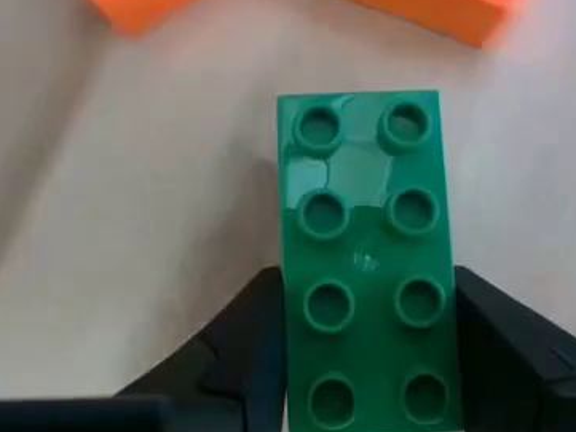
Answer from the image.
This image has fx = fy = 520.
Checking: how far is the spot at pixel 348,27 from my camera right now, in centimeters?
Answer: 12.2 cm
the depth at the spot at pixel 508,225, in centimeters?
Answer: 11.4 cm
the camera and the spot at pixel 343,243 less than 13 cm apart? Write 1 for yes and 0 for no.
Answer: 1
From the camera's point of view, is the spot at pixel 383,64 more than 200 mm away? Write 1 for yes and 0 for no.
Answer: 0
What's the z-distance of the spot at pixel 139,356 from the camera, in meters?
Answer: 0.119 m
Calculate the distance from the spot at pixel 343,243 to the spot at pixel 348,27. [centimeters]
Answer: 5.8 cm
